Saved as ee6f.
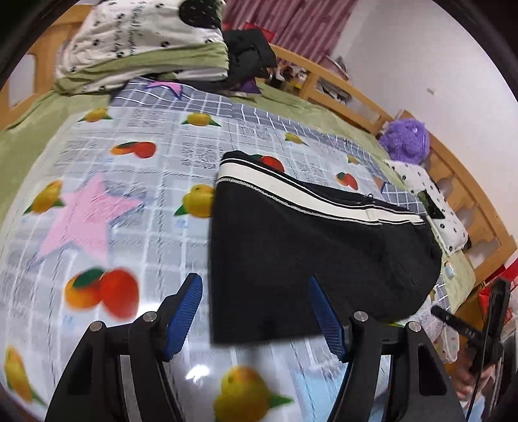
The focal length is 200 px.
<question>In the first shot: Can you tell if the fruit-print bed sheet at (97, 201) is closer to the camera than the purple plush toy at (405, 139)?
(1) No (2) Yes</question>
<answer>(2)</answer>
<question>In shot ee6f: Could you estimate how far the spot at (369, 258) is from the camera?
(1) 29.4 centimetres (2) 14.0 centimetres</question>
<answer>(1)</answer>
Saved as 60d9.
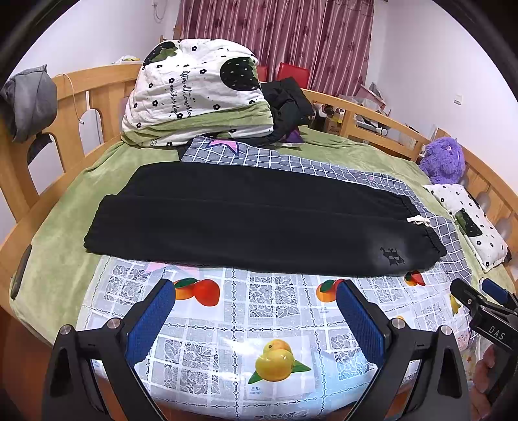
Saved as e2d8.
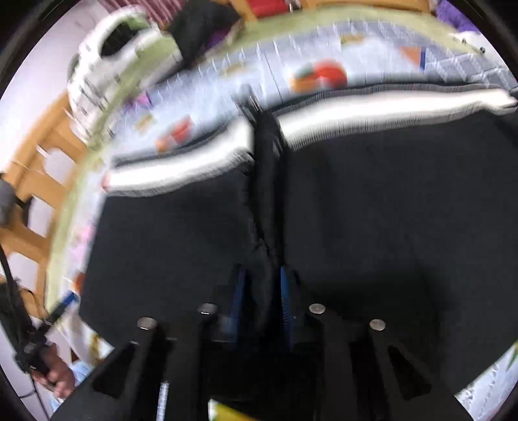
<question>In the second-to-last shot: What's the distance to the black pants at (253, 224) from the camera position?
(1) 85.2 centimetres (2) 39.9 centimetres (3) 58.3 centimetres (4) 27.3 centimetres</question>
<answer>(2)</answer>
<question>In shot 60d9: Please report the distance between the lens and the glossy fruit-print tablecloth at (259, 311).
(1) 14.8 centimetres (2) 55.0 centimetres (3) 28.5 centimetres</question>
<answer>(3)</answer>
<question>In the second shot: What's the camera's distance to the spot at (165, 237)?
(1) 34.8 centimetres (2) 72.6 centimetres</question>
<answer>(1)</answer>
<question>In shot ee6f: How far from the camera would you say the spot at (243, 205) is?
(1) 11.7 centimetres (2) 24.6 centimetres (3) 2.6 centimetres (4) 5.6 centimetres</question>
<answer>(2)</answer>
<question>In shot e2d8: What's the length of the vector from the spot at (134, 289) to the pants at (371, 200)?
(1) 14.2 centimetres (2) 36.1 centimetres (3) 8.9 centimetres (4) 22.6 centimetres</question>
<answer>(4)</answer>
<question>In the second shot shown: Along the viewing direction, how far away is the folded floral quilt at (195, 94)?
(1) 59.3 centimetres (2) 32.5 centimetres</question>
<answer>(1)</answer>
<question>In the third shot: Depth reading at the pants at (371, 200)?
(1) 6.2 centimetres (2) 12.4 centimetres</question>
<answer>(2)</answer>
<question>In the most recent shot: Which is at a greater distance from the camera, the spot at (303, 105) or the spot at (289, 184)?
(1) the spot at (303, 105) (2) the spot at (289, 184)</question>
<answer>(1)</answer>
